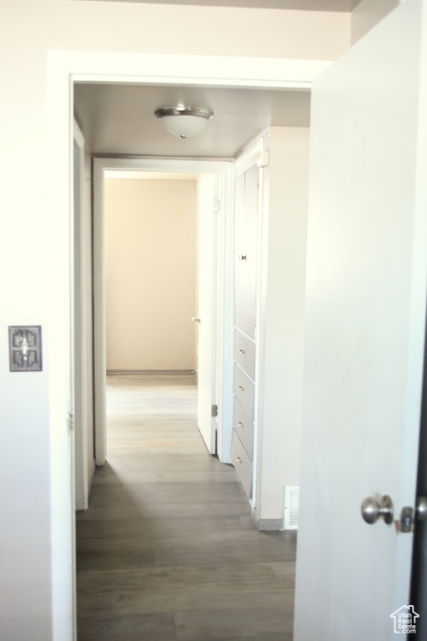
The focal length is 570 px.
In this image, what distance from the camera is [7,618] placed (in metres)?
1.82

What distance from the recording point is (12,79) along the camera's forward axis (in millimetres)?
1718

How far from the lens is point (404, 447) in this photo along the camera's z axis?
121 cm

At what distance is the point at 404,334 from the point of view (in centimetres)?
121

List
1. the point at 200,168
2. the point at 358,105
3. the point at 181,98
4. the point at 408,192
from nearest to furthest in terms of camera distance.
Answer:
the point at 408,192, the point at 358,105, the point at 181,98, the point at 200,168

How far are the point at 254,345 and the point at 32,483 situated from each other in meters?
1.81

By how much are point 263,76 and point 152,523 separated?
2.46m

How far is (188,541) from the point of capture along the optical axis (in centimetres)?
306

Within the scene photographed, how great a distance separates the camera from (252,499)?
344cm

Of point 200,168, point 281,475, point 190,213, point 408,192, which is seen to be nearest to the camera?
point 408,192

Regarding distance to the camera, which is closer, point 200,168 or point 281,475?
point 281,475

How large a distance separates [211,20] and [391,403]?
1286 millimetres

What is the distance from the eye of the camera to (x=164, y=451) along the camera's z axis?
14.5 feet

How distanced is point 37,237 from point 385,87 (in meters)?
1.08

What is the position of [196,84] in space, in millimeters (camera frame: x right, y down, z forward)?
(-55, -755, 1834)

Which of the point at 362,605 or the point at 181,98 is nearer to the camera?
the point at 362,605

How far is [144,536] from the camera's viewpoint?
3111 millimetres

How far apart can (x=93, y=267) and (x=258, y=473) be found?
1857 mm

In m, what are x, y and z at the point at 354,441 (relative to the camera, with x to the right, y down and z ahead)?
(0.36, 0.31, 1.46)

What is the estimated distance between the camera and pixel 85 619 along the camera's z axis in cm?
237

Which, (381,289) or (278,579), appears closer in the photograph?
(381,289)

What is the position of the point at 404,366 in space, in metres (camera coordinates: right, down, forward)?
(0.40, 0.10, 1.20)

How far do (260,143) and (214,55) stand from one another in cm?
147
